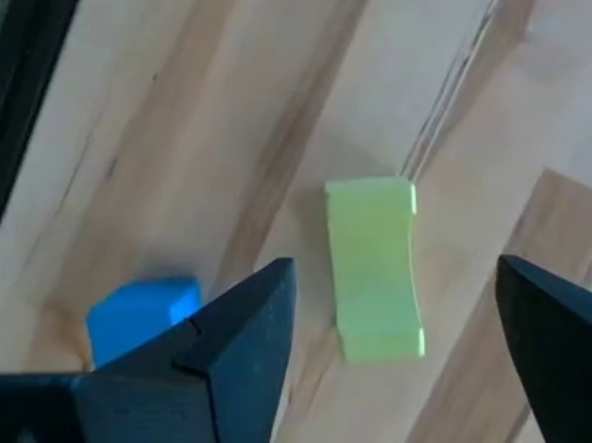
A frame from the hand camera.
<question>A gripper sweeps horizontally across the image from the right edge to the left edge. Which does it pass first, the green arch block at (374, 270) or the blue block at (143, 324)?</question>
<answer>the green arch block</answer>
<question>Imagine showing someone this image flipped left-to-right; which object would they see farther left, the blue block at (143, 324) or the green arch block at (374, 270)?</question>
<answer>the green arch block</answer>
